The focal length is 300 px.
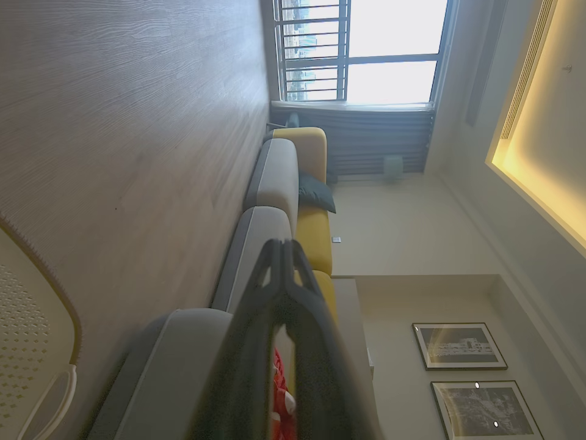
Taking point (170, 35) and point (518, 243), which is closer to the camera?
point (170, 35)

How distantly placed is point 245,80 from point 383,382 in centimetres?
256.2

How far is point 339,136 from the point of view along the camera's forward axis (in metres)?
3.886

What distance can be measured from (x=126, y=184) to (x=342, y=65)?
3648mm

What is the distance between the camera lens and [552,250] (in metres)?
2.498

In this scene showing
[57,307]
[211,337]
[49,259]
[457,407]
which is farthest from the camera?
[457,407]

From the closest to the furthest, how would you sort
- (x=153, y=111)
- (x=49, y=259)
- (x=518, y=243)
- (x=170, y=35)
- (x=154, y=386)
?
(x=49, y=259) < (x=154, y=386) < (x=153, y=111) < (x=170, y=35) < (x=518, y=243)

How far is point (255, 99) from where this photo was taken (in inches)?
105.63

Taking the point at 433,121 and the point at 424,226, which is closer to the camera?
the point at 424,226

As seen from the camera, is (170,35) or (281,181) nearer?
(170,35)

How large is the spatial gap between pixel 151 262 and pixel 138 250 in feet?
0.280

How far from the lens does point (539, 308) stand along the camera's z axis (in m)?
2.467

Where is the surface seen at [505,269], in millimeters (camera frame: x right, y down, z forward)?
(2007, 470, 2808)

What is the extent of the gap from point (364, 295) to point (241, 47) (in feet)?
7.801

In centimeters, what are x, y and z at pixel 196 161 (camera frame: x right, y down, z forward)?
(-42.5, -25.9, 129.0)

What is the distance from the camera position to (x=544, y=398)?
222.9 centimetres

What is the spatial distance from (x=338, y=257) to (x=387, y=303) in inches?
25.48

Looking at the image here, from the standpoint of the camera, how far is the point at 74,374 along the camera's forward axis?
42.0 cm

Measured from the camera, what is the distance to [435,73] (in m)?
3.908

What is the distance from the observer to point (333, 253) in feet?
9.640

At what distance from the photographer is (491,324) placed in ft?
8.940

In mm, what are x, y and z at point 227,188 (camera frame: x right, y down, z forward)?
(-389, -189, 1759)

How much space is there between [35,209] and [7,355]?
250mm
